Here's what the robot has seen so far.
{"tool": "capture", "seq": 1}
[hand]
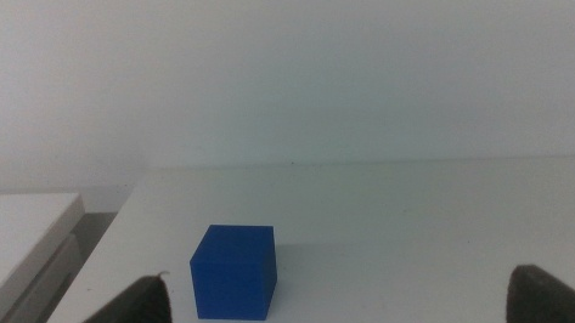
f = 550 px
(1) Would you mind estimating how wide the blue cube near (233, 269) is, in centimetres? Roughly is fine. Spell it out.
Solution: seven centimetres
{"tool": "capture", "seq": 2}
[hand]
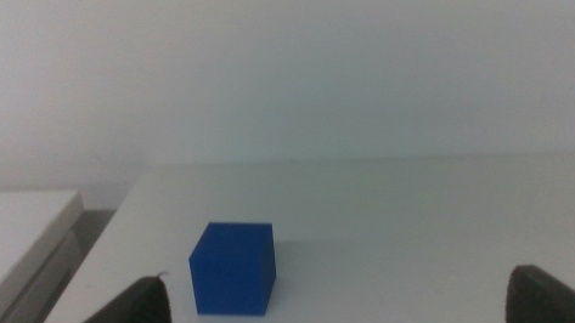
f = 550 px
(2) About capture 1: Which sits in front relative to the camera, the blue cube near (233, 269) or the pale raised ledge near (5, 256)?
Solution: the blue cube
